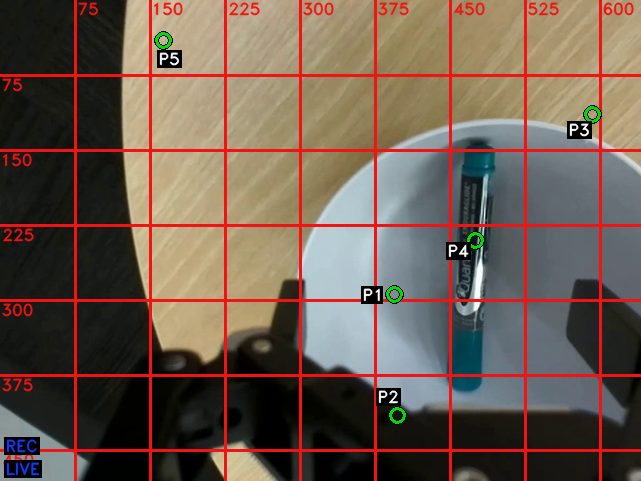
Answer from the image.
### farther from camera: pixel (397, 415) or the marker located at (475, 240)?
It would be the marker located at (475, 240).

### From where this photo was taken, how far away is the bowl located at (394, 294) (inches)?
Its depth is about 10.6 in.

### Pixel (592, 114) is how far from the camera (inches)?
Somewhere near 9.3 in.

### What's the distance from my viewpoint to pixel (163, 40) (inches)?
I'd say 9.5 in.

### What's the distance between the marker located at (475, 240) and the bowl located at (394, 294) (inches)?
Just about 2.2 in.

